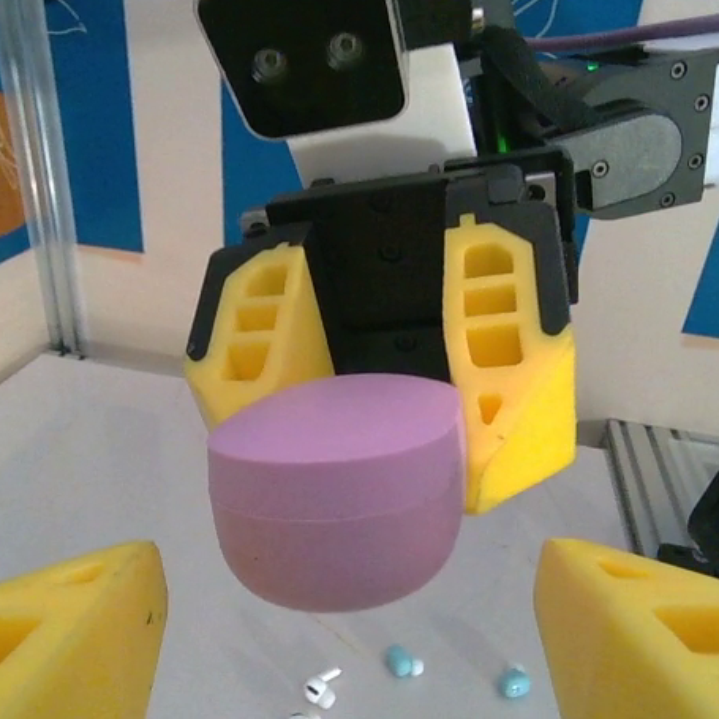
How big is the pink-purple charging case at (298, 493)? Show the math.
Actual size ≈ 3.9 cm
Edge pixels: (210, 493), (463, 493)
Size in the image = 463 - 210 = 253 px
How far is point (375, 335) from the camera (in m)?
0.186
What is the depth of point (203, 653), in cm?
44.5
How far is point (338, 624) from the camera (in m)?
0.473
